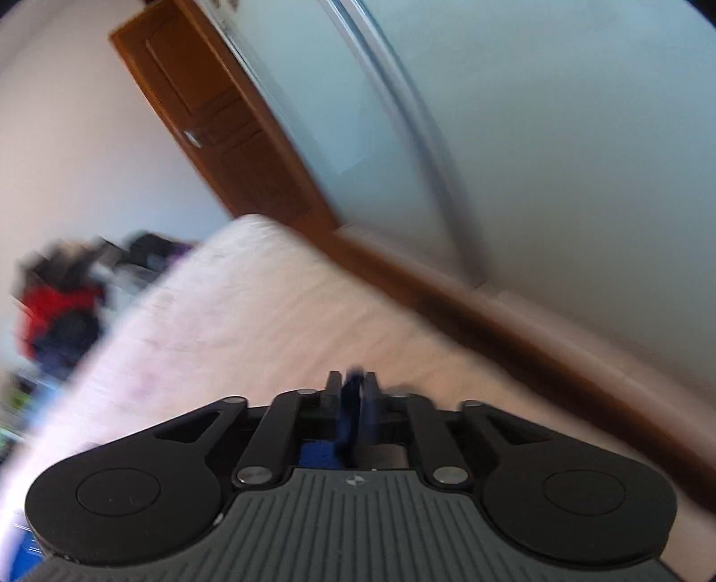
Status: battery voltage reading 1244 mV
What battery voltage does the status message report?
The status message reports a battery voltage of 1244 mV.
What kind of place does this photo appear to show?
It appears to be an indoor room with a pale surface, white walls and frosted panels.
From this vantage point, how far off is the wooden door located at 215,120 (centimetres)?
Its depth is about 187cm.
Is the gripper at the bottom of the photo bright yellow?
No, the gripper is black and dark grey.
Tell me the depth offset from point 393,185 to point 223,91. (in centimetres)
It's 110cm farther away.
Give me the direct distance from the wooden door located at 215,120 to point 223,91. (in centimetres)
Best guess: 23cm.
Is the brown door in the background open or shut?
The brown door looks shut.
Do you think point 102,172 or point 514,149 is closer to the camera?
Should be point 514,149.
